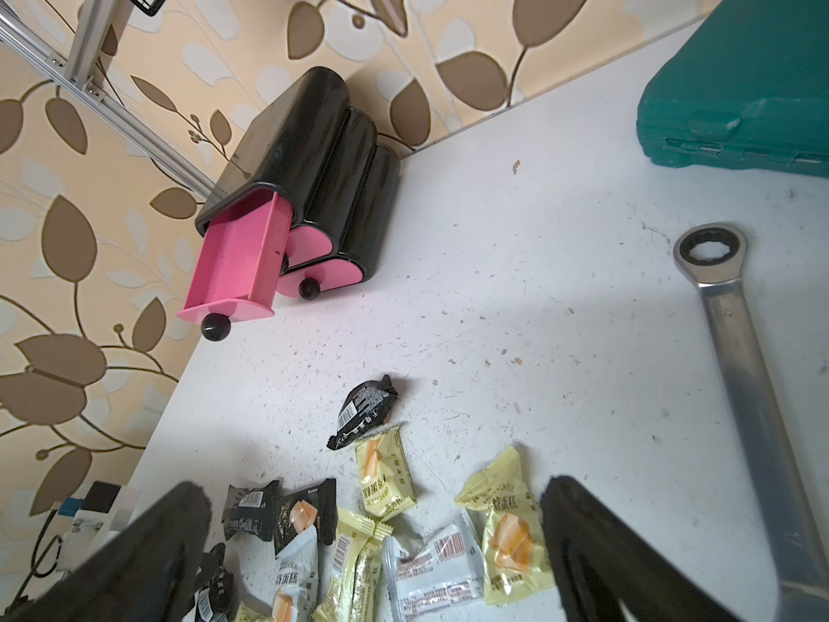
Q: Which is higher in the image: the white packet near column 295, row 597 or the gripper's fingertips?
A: the gripper's fingertips
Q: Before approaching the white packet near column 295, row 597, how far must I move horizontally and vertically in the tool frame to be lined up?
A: 6cm left / 24cm down
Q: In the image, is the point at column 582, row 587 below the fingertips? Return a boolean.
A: true
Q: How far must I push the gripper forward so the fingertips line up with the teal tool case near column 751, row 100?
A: 18cm
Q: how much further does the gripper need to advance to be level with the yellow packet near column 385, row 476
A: 14cm
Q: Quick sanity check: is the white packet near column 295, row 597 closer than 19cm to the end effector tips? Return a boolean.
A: false
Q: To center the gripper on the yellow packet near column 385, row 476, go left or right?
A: right
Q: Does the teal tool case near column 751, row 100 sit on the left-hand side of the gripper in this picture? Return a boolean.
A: false
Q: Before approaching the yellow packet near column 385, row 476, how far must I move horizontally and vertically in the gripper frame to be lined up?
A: 1cm right / 16cm down
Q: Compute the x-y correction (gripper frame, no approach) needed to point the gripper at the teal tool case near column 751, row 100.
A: 23cm right / 10cm up
